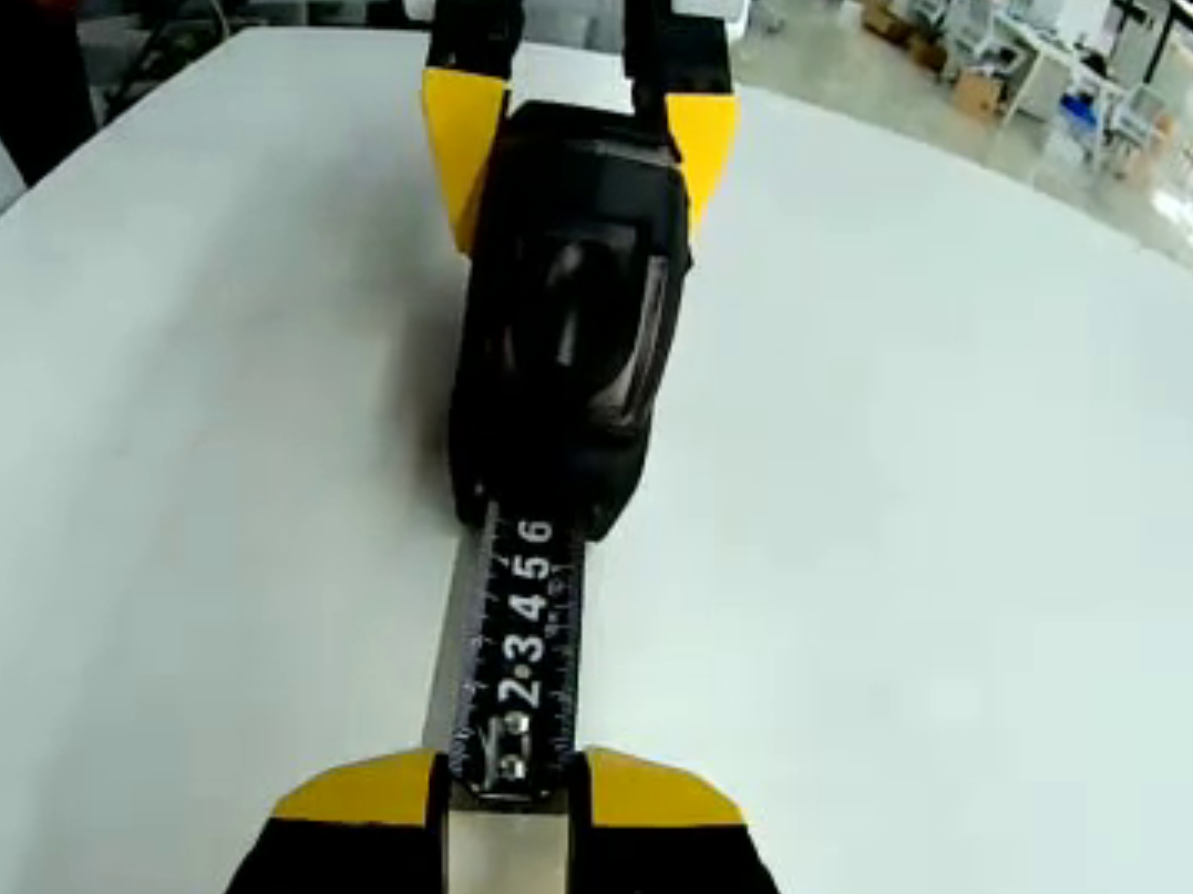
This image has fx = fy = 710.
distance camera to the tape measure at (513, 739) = 122 millimeters
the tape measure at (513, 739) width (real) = 22 millimeters
